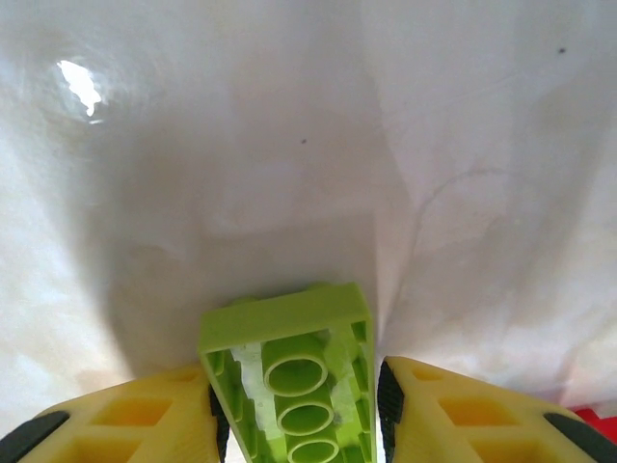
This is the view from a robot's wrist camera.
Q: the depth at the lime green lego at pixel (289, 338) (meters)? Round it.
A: The lime green lego at pixel (289, 338) sits about 0.07 m away.
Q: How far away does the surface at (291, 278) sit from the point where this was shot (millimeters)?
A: Approximately 79 mm.
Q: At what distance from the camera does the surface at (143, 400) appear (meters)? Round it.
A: I'd say 0.07 m.
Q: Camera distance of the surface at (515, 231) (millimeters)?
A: Roughly 80 mm.
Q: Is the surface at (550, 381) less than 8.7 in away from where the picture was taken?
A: yes
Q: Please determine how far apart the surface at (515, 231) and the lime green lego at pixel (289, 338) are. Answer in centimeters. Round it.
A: Just about 5 cm.
